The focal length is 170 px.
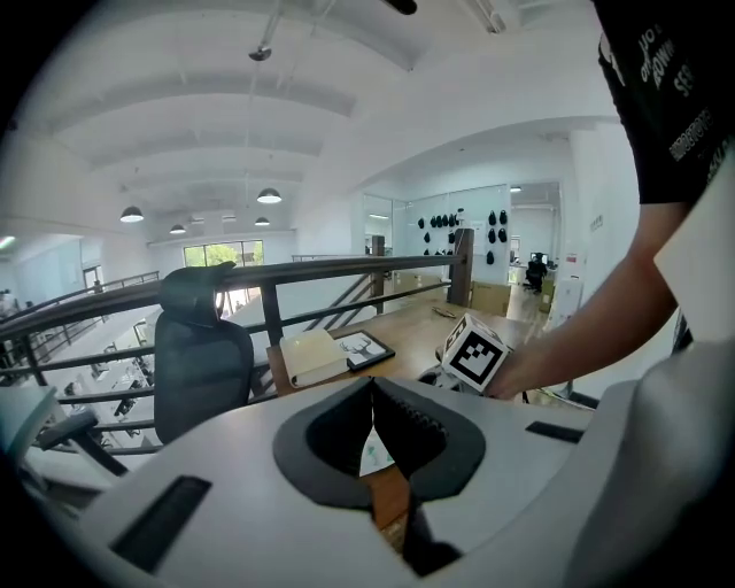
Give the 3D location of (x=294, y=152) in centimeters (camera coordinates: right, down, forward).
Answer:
(-171.2, -320.5, 311.7)

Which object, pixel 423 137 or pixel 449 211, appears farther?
pixel 449 211

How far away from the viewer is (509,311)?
279.8 centimetres

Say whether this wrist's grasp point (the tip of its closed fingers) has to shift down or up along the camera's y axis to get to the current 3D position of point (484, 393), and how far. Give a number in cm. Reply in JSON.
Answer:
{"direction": "down", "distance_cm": 8.9}

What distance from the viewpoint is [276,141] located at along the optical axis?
2781mm

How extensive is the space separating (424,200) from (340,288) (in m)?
3.015

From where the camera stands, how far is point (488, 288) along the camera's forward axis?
2740mm

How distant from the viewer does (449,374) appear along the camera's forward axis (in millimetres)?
229

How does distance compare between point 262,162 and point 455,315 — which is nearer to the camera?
point 455,315

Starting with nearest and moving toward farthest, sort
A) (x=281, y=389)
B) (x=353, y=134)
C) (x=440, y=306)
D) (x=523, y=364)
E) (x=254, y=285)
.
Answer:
(x=523, y=364) < (x=281, y=389) < (x=254, y=285) < (x=440, y=306) < (x=353, y=134)

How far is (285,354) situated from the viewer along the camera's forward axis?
1.513 ft

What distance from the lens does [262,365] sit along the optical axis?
2.138 feet

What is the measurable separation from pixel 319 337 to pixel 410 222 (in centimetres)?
424.1

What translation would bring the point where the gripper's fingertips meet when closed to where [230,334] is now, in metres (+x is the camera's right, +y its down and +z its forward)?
(-0.308, 0.038, 0.197)

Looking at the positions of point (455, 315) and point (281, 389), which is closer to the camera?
point (281, 389)

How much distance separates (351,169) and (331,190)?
823 millimetres

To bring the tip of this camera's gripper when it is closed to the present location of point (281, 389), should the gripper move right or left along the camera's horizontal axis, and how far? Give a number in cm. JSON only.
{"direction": "left", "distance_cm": 23.0}

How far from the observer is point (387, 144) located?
6.185ft

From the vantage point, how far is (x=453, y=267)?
1.409 meters

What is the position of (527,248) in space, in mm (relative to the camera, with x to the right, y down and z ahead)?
(5333, -1475, 4534)

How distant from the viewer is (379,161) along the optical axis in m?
2.071

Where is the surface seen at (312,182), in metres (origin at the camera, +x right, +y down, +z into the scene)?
(-1.476, -2.879, 3.936)

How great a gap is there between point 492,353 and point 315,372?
0.385 meters

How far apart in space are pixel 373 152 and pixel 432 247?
7.832ft

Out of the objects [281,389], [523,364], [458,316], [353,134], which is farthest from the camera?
[353,134]

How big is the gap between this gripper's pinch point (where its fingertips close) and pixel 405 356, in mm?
440

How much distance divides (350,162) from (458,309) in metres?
3.014
